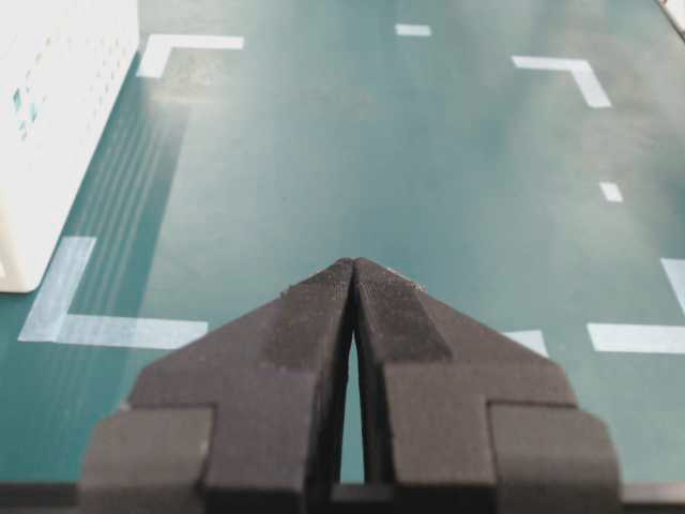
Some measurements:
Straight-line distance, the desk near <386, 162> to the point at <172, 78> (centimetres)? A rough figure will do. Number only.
17
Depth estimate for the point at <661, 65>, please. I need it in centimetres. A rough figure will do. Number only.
58
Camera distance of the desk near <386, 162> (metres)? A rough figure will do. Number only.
0.45
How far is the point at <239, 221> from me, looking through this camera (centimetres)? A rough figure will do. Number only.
39
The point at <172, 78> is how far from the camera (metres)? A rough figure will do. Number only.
0.50
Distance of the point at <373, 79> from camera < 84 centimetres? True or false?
True.
